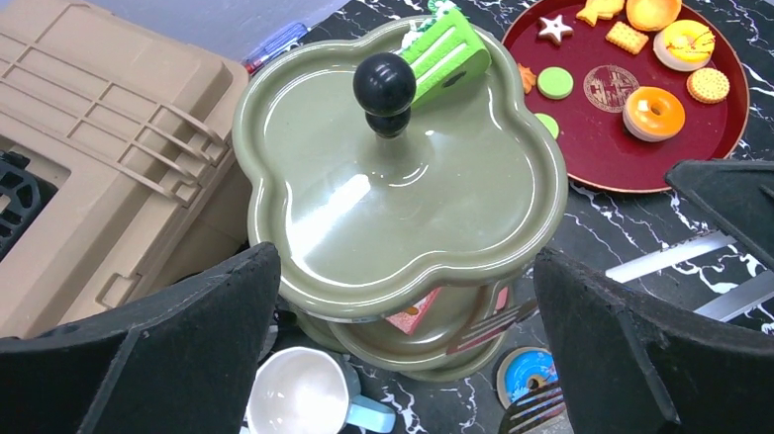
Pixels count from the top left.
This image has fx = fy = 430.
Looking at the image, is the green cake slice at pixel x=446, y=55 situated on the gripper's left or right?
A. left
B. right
B.
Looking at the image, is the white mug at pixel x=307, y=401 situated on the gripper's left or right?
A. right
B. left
B.
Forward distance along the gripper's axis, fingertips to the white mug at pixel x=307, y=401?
11 millimeters.
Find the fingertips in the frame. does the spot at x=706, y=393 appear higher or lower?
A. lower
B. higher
A.
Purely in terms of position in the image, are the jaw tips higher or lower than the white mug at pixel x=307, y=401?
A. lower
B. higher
B.
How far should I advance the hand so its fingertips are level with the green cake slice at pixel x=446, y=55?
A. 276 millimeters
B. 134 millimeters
B.
